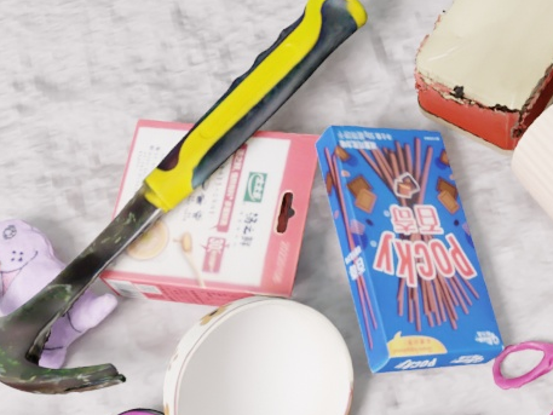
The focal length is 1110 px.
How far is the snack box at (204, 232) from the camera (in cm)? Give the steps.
Edge pixels: (114, 208), (309, 208)
Real size ≈ 12.6 cm
Size in the image = 309 − 114 = 195 px
Depth = focal length × real size ÷ size in the image = 1110 × 12.6 ÷ 195 = 71.7 cm
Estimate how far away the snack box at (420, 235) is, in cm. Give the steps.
Edge pixels: (378, 127), (439, 367)
Real size ≈ 15.3 cm
Size in the image = √((439 − 378)² + (367 − 127)²) = 248 px
Depth = focal length × real size ÷ size in the image = 1110 × 15.3 ÷ 248 = 68.5 cm
